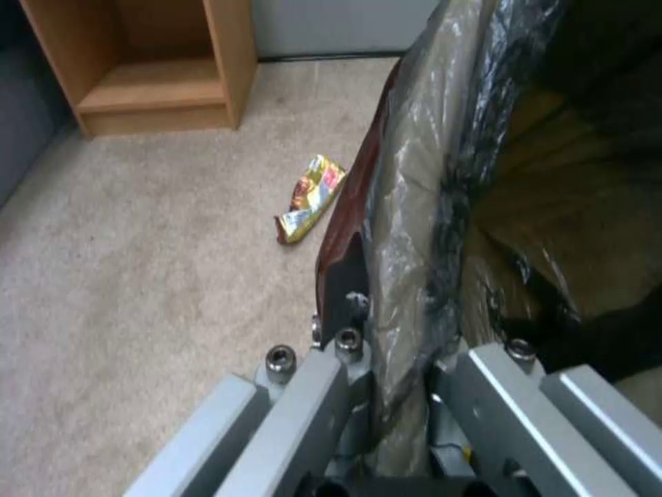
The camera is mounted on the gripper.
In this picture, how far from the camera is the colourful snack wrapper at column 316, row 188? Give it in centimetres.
roughly 66.3 centimetres

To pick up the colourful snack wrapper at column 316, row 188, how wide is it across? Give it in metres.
roughly 0.065 metres

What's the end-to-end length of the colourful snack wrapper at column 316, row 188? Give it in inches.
roughly 7.2 inches

